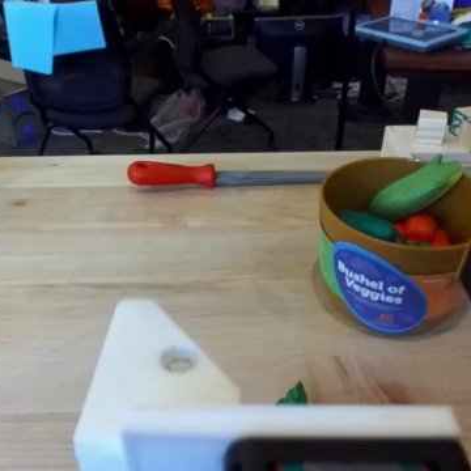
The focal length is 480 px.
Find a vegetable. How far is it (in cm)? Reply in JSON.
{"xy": [406, 196], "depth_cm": 40.7}
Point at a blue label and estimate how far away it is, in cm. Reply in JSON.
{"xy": [386, 300], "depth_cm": 35.7}
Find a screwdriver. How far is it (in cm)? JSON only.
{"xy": [151, 174], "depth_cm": 56.7}
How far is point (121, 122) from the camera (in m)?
1.939
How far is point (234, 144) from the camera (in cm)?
273.9
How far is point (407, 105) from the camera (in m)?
1.533
